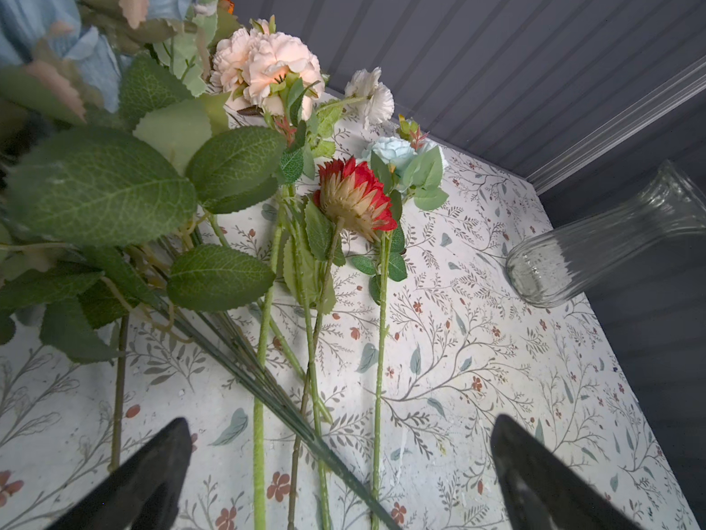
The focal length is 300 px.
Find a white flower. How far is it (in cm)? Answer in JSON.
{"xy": [364, 87], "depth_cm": 40.7}
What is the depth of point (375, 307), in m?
0.322
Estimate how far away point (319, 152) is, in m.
0.357
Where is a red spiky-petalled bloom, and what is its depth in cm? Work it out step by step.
Location: (349, 198)
Edge pixels: (330, 161), (374, 239)
Size in pixels = sqrt((374 - 330)**2 + (239 - 161)**2) = 90 px
Physical size ~ 8.6 cm
Distance = focal length * physical size / size in pixels = 300 * 8.6 / 90 = 28.7 cm
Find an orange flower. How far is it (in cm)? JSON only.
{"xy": [7, 487], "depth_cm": 15.1}
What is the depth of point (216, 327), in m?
0.222
